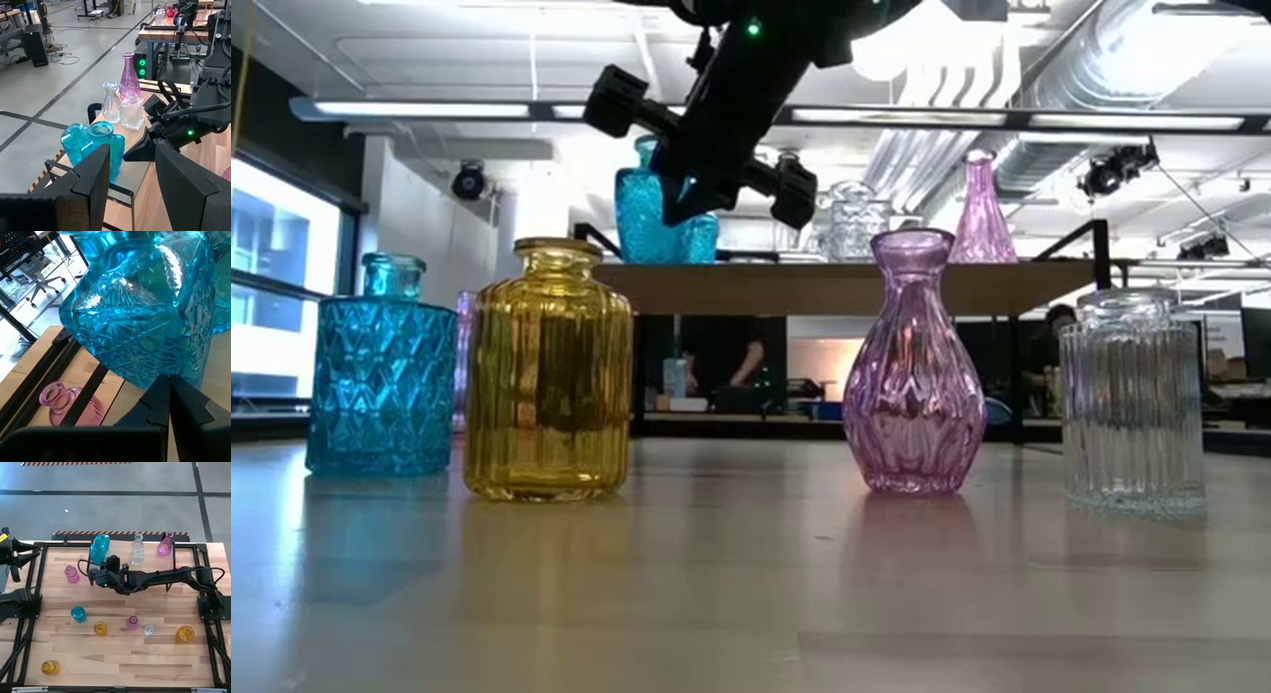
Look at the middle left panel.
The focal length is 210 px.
Is the distance from the camera to the spot at pixel (31, 242) smaller than the distance from the camera to the spot at pixel (160, 281)?
(A) No
(B) Yes
A
Is the distance from the camera to the spot at pixel (142, 334) smaller than the distance from the camera to the spot at pixel (72, 377)?
(A) No
(B) Yes
B
Is the distance from the camera to the spot at pixel (146, 244) smaller than the distance from the camera to the big teal vase at (145, 308)?
(A) No
(B) Yes
A
